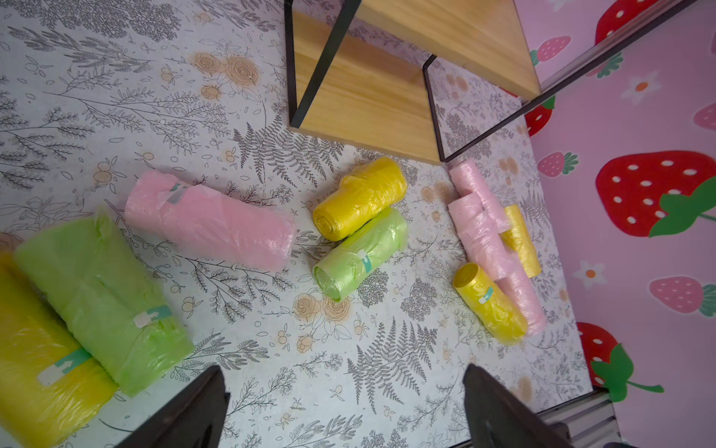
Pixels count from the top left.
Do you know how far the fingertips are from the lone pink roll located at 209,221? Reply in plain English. About 18.6 centimeters from the lone pink roll located at 209,221.
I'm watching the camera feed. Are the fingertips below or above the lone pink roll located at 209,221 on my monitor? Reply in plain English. The fingertips appear below the lone pink roll located at 209,221 in the picture.
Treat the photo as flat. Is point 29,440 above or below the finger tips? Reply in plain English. Point 29,440 appears below the finger tips in the photo.
